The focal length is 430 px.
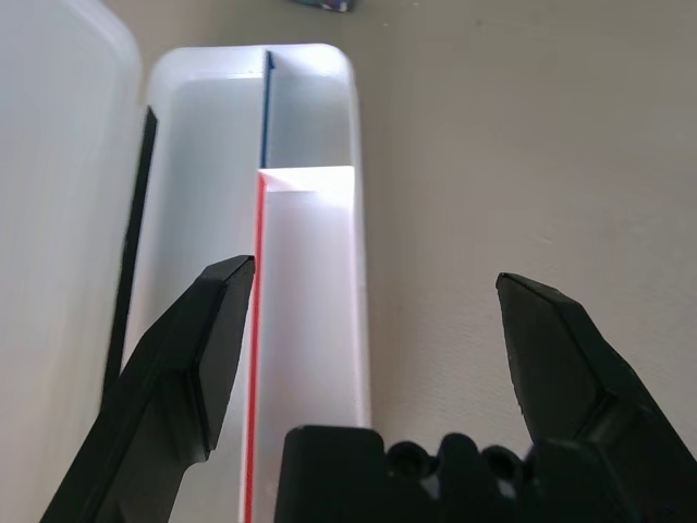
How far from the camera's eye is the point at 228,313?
0.315 ft

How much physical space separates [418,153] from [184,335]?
13.5 cm

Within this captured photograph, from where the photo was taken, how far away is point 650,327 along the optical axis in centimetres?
15.3

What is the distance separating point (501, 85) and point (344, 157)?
81mm

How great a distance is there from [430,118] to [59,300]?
6.67 inches

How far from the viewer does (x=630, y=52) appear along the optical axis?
0.198 meters

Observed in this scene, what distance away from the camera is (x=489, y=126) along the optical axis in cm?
18.7

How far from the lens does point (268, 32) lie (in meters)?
0.214

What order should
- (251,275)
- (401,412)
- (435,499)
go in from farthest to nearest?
(401,412) → (251,275) → (435,499)

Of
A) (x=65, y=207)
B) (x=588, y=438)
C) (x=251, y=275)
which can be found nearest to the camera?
(x=588, y=438)

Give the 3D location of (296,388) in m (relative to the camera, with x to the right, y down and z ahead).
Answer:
(-0.017, 0.044, 0.150)

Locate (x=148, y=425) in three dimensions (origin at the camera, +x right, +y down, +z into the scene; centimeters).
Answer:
(-3.1, 2.6, 6.8)

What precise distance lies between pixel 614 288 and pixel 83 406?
0.196 m

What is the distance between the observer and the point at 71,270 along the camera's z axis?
169mm

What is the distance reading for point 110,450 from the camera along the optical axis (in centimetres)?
6.1

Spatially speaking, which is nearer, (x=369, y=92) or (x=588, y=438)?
(x=588, y=438)

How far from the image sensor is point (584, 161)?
7.01 inches

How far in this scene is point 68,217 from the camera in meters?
0.177

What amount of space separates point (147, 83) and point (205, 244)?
92 millimetres

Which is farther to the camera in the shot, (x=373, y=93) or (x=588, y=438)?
(x=373, y=93)

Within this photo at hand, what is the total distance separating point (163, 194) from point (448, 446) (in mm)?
160

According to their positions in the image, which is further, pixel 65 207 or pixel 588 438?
pixel 65 207

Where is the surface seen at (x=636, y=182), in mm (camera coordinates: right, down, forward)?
(118, -32, 174)
